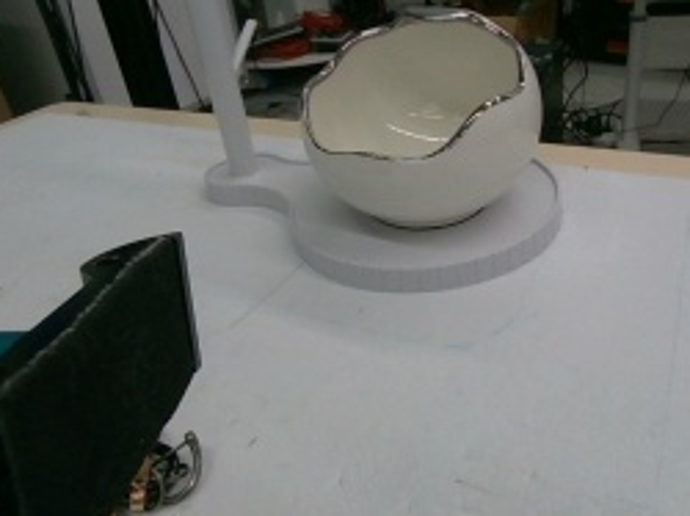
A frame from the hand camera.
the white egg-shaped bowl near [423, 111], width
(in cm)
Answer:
Roughly 12.9 centimetres.
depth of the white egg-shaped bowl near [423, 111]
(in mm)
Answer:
I'd estimate 388 millimetres.
